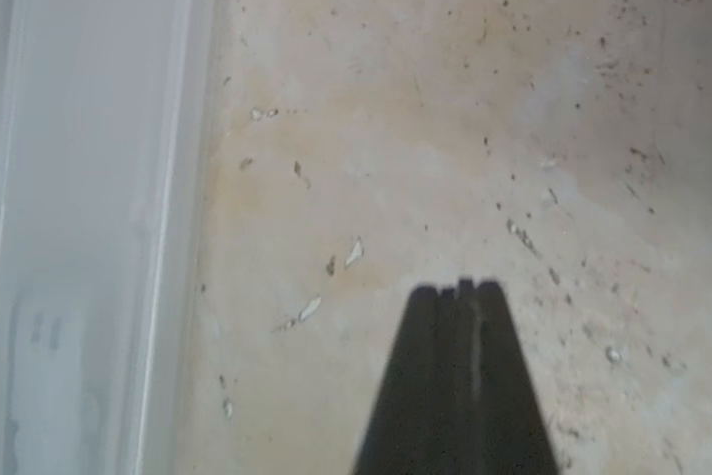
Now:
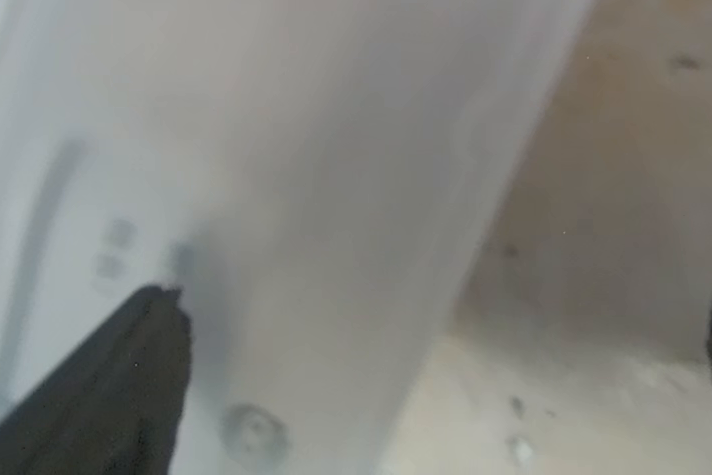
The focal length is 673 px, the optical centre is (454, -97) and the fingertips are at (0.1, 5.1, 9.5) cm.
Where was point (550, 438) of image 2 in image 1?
[238, 397]
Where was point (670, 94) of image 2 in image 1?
[244, 179]
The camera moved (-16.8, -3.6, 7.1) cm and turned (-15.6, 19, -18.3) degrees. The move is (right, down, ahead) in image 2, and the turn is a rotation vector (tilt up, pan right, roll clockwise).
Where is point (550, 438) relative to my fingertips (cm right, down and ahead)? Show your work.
Match in image 1: (238, 397)
Lens distortion: small
Without the rotation = (238, 397) rotated by (15.6, -19, 18.3) degrees = (-126, 99)
Disparity in x = -126 - 550 = -676 px
Pixels from centre = -126 - 454 = -580 px
Depth = (focal length × move right - pixels from centre × move ahead) / disparity = (673 × (-16.8) - (-580) × 7.1) / (-676) = (-11306.4 - (-4118)) / (-676) = -7188.4 / (-676) = 10.6 cm
Right of the camera ≈ 1.5 cm
Down from the camera ≈ 7.9 cm
Offset = (right, down, depth) - fingertips = (1.5, 7.9, 10.6) - (0.1, 5.1, 9.5) = (1.4, 2.8, 1.1) cm
Would the fingertips close on that exact spot? no
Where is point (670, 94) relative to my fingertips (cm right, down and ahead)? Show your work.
Match in image 1: (244, 179)
Lens distortion: small
Without the rotation = (244, 179) rotated by (15.6, -19, 18.3) degrees = (-76, -110)
Disparity in x = -76 - 670 = -746 px
Pixels from centre = -76 - 454 = -530 px
Depth = (focal length × move right - pixels from centre × move ahead) / disparity = (673 × (-16.8) - (-530) × 7.1) / (-746) = (-11306.4 - (-3763)) / (-746) = -7543.4 / (-746) = 10.1 cm
Right of the camera ≈ 3.2 cm
Down from the camera ≈ 2.7 cm
Offset = (right, down, depth) - fingertips = (3.2, 2.7, 10.1) - (0.1, 5.1, 9.5) = (3.1, -2.4, 0.6) cm
Would the fingertips close on that exact spot? no
